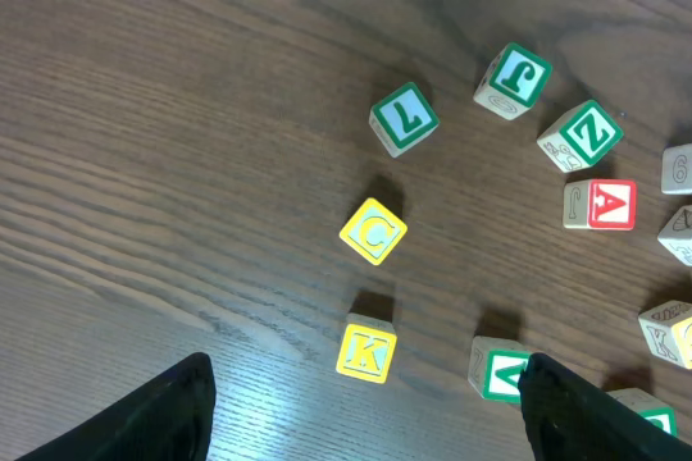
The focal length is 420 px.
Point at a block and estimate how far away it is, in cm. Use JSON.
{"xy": [517, 76], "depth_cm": 24.6}
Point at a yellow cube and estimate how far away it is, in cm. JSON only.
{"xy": [374, 231], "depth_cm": 24.3}
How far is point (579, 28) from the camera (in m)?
0.279
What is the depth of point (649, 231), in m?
0.282
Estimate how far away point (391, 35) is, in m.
0.273
